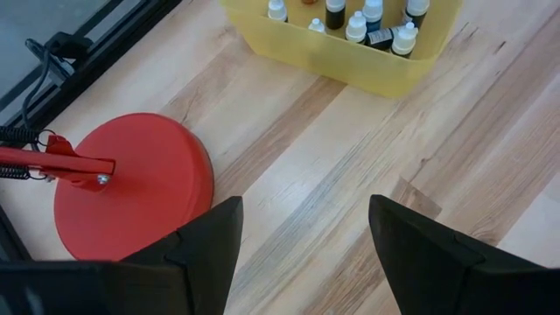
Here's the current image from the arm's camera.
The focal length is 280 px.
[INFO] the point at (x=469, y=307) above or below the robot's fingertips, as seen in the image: below
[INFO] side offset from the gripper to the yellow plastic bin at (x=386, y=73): 7.2 cm right
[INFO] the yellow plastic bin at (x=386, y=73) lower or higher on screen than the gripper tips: higher
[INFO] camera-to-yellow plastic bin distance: 22.3 cm
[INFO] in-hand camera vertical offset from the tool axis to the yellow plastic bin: 4.3 cm up
